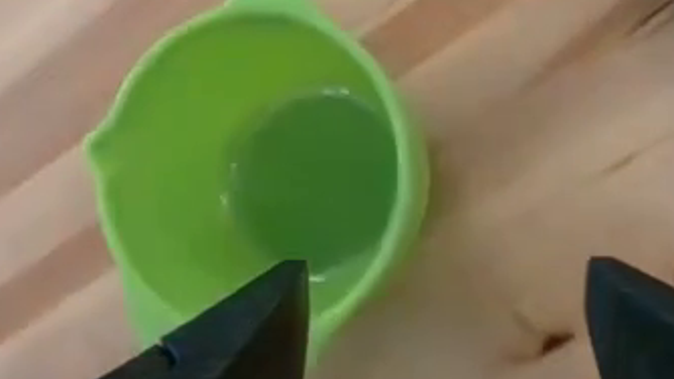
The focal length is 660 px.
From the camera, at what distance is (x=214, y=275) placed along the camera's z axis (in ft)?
0.616

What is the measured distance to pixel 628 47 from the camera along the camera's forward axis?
171mm

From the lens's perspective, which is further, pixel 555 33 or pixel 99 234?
pixel 99 234

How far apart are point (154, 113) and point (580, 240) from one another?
0.387 feet

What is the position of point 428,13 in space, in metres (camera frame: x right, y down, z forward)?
(0.027, -0.052, 0.190)

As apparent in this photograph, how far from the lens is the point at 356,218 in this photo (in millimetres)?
194

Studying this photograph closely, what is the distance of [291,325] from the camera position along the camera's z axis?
9.1 cm

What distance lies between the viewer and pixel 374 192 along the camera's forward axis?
0.630 ft

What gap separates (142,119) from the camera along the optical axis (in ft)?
0.558

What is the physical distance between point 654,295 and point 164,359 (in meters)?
0.063

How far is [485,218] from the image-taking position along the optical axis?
0.600ft

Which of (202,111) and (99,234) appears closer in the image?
(202,111)

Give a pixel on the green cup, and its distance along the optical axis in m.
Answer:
(271, 182), 0.203 m

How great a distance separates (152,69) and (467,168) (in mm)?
88

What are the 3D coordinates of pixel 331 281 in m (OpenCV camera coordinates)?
(-0.001, 0.027, 0.196)

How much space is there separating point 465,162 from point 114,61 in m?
0.124

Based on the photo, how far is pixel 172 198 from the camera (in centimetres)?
18.6

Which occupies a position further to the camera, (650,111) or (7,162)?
(7,162)
